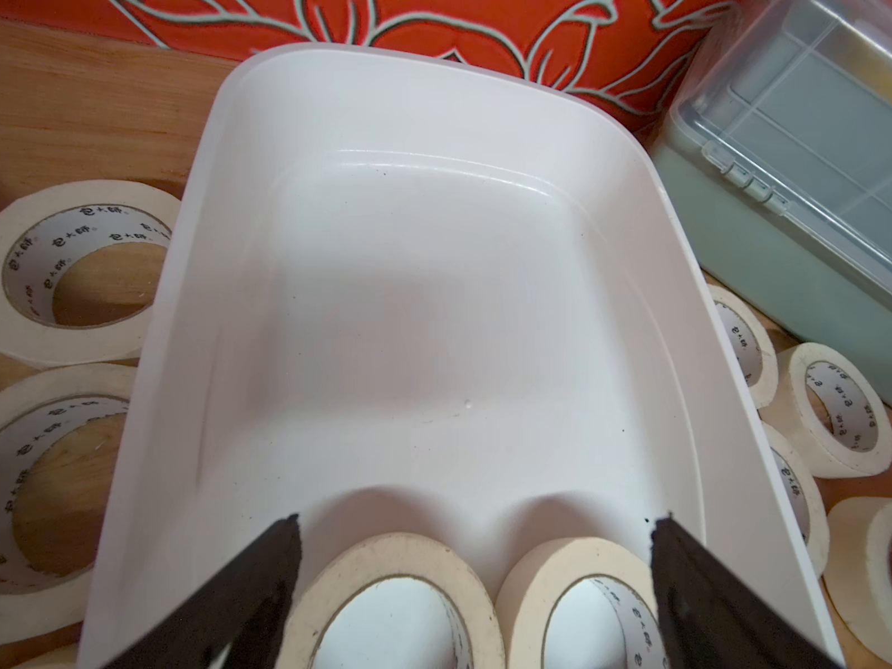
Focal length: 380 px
Query: Sliding the roll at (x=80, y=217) away from the art tape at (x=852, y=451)? Push it left or right, as the camera sees it?
A) left
B) right
Result: A) left
Query: A scan reads the image's pixels row by row starting from the top. Which does it reach first, the roll or the art tape?
A) the art tape
B) the roll
Result: B) the roll
Query: Which direction in the camera image, right or left, would you advise sending the gripper so it ends up farther from the roll?
A) left
B) right
Result: B) right
